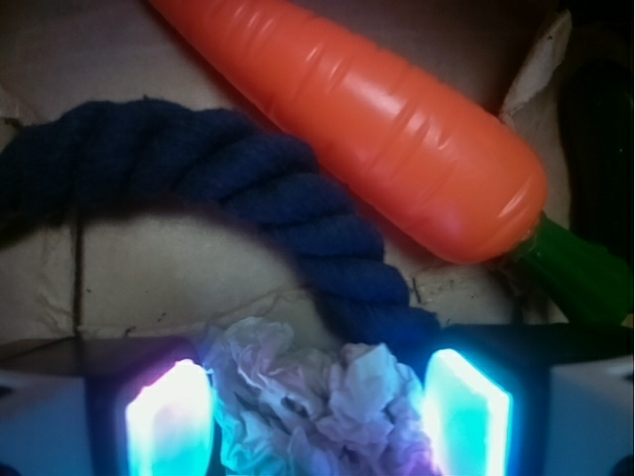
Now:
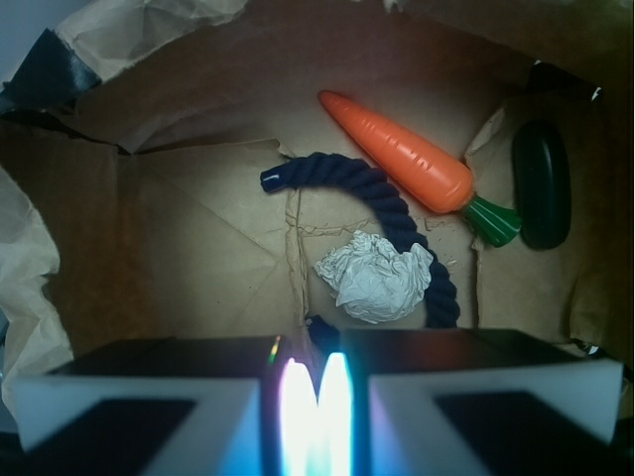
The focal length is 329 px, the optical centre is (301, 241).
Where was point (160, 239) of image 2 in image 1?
out of view
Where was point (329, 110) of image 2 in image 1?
[154, 4]
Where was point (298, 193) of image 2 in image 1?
[71, 238]
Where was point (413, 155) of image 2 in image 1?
[393, 104]
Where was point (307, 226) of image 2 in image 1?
[104, 327]
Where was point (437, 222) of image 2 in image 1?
[439, 283]
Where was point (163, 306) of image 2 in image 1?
out of view
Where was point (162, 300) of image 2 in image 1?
out of view
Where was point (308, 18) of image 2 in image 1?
out of view
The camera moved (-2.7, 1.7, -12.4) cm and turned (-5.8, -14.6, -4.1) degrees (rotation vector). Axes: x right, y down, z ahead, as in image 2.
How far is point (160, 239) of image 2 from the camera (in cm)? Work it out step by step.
Match in image 1: out of view, so can't triangulate
Estimated depth ~ 20.3 cm
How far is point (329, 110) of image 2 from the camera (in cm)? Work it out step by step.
Match in image 1: (154, 4)
Lens distortion: too large to triangulate
Estimated depth ~ 18.9 cm
